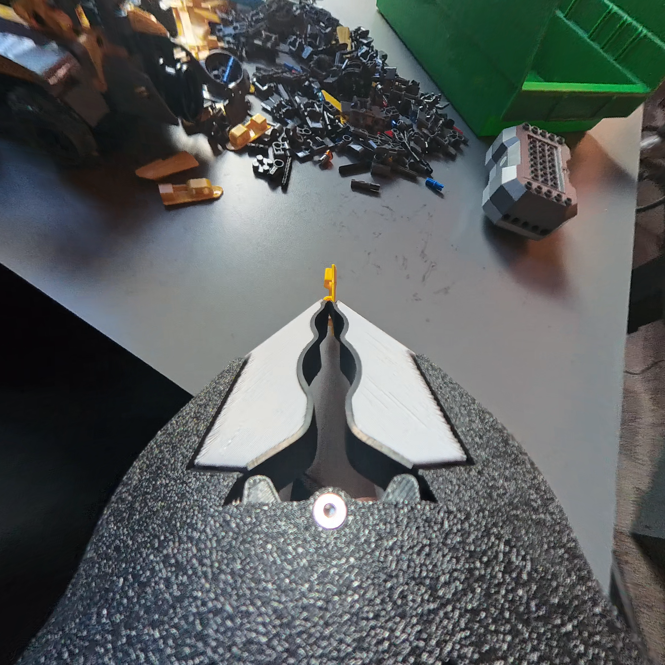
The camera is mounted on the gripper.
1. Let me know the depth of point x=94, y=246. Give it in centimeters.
16.1 centimeters
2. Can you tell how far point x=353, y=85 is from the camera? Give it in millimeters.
251 millimeters
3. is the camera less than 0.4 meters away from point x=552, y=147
yep
